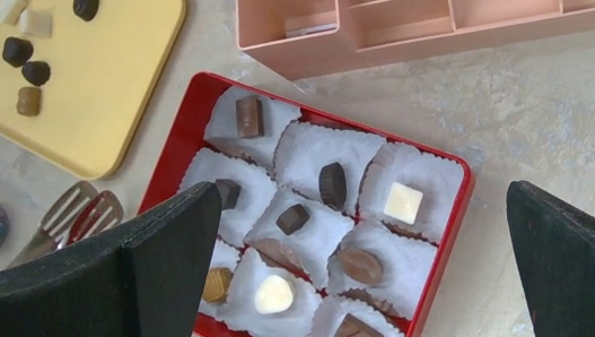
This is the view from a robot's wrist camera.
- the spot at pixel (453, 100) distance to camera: 0.399 meters
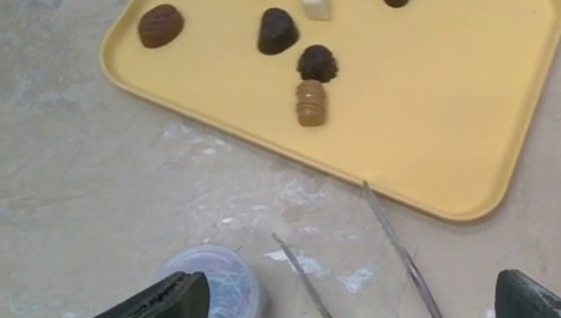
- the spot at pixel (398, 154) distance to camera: 0.396 meters
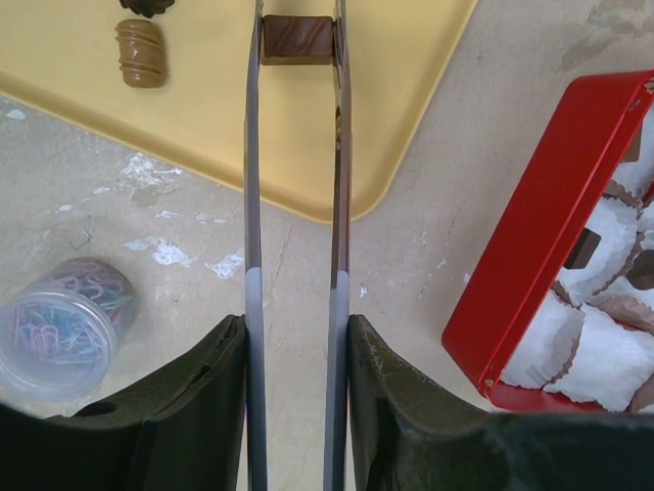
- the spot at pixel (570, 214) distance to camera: 0.233 meters
